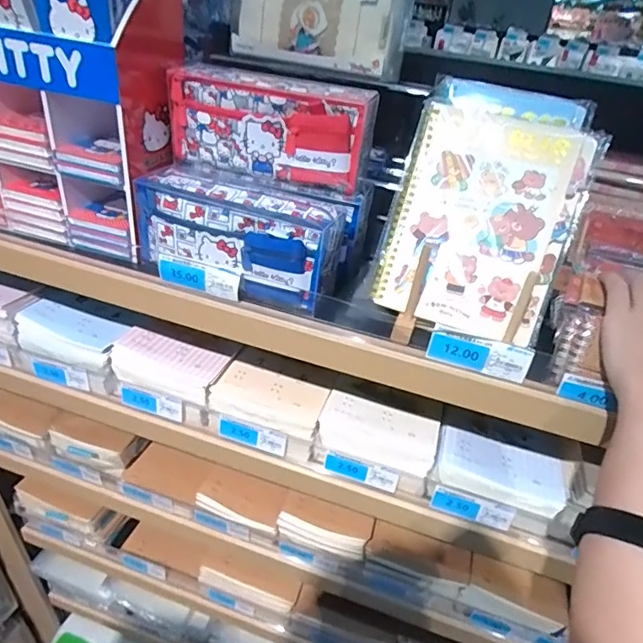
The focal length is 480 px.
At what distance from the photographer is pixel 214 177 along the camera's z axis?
580 millimetres

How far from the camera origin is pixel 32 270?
1.878 ft

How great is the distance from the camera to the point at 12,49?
0.481 m

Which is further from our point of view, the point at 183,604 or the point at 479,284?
the point at 183,604

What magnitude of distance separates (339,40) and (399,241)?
0.269 m

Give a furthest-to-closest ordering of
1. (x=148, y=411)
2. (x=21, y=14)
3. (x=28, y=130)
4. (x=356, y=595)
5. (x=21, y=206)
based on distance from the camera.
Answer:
(x=356, y=595) → (x=148, y=411) → (x=21, y=206) → (x=28, y=130) → (x=21, y=14)

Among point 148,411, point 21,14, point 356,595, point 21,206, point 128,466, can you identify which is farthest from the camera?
point 128,466

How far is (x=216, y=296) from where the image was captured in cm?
52.6

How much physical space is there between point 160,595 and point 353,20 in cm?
109.8

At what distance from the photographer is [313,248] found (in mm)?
493

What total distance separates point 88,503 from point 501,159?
93.6cm

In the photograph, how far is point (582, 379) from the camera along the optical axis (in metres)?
0.447

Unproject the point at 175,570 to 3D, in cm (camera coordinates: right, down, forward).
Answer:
(-28.6, 48.8, 93.2)

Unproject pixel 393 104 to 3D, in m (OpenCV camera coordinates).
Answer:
(0.104, -0.310, 0.682)

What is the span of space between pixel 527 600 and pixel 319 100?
703mm

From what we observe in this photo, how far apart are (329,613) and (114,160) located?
2.658 ft

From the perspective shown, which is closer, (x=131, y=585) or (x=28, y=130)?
(x=28, y=130)

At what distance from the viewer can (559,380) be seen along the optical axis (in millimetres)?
458

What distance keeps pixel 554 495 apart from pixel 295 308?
1.234ft

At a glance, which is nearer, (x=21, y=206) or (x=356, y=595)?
(x=21, y=206)

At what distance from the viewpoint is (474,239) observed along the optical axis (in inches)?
18.97

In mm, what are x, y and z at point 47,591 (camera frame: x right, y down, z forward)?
(-659, 649, 1145)

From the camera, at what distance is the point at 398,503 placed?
0.609 meters
